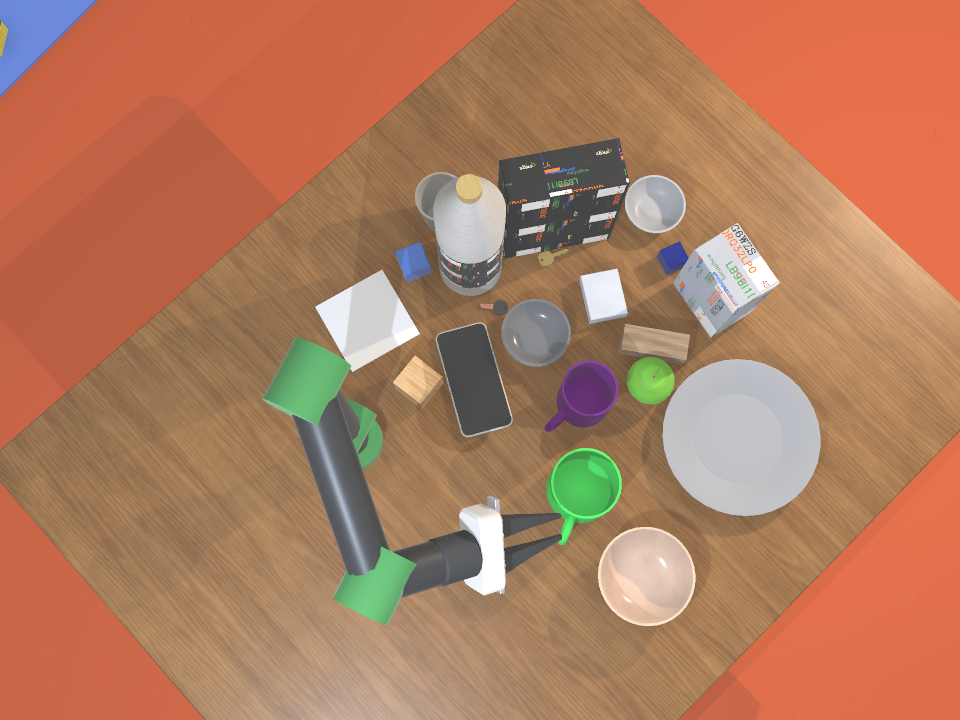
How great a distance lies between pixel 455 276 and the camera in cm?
147.2

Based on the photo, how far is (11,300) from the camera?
225.3 cm

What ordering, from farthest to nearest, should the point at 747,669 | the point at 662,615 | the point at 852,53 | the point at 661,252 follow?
1. the point at 852,53
2. the point at 747,669
3. the point at 661,252
4. the point at 662,615

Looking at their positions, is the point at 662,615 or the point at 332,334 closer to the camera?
the point at 662,615

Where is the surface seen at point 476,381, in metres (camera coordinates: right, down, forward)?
(-0.005, 0.029, 1.517)

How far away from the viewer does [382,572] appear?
1097mm

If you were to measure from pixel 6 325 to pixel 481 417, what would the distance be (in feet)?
4.002

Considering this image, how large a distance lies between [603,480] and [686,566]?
0.156 metres

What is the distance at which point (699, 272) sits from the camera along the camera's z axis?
1.431 m

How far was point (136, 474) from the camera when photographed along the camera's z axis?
1498 millimetres

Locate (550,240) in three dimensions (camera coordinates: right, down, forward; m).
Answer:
(0.097, -0.164, 1.520)

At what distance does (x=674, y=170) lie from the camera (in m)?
1.589

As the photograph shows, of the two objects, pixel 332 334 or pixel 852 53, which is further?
pixel 852 53

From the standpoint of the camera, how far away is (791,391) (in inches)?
59.23

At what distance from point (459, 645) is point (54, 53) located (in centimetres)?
163.5

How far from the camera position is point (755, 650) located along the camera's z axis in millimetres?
2116

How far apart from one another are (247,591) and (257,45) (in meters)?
1.344
